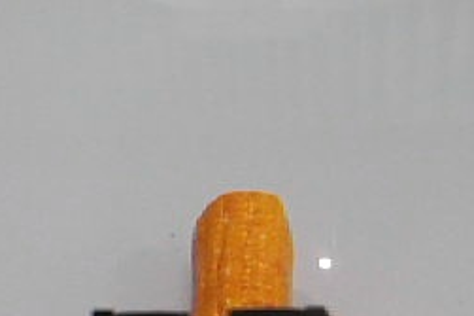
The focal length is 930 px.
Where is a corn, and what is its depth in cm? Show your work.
Location: (242, 233)
Endpoints: (195, 280), (291, 280)
Size in pixels = 291 - 195 = 96 px
Real size ≈ 3.8 cm
Distance = focal length * real size / size in pixels = 930 * 3.8 / 96 = 36.8 cm
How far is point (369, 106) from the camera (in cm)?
57.8
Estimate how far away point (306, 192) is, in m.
0.49
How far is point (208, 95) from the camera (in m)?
0.61
